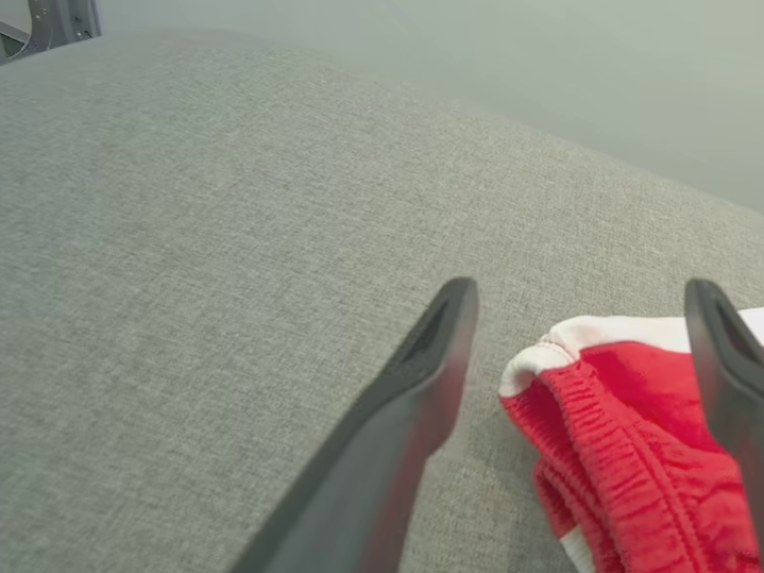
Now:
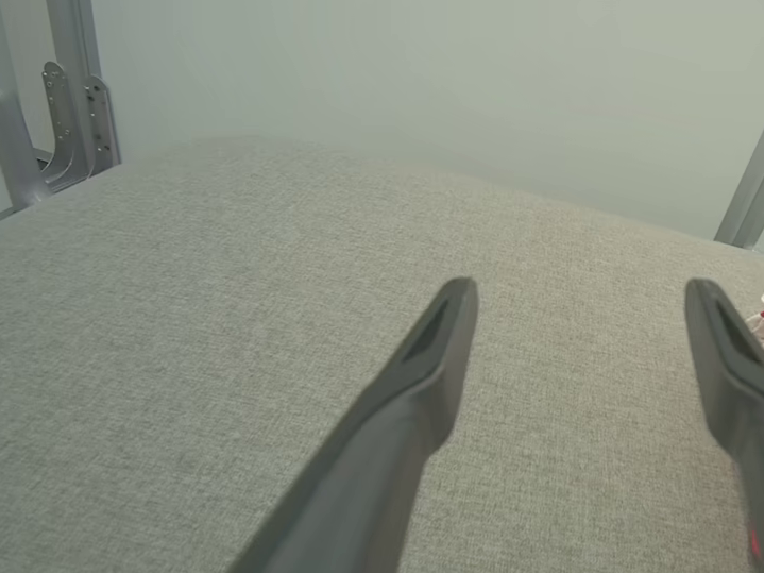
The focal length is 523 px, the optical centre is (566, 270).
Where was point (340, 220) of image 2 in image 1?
[299, 159]
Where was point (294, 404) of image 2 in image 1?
[154, 478]
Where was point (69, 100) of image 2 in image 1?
out of view
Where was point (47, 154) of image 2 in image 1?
[23, 35]
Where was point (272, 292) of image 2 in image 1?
[169, 269]
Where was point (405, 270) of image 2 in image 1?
[376, 245]
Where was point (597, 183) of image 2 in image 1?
[644, 129]
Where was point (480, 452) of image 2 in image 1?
out of view
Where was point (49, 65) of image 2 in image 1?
out of view
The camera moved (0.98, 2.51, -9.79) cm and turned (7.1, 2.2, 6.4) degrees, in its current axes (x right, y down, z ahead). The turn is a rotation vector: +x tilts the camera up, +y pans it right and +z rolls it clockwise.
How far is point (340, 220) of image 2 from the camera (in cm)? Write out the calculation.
In image 1: (299, 159)
Lens distortion: small
Without the rotation = (299, 159) rotated by (-7.1, -2.2, -6.4) degrees = (270, 255)
Parallax in x = 270 - 340 = -70 px
Pixels from centre = 270 - 566 = -296 px
Depth = (focal length * move right - pixels from centre * move ahead) / parallax = (523 * 0.98 - (-296) * (-9.79)) / (-70) = (512.54 - 2897.84) / (-70) = -2385.3 / (-70) = 34.1 cm
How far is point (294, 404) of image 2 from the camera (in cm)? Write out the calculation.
In image 1: (154, 478)
Lens distortion: too large to triangulate
Estimated depth: about 21.6 cm
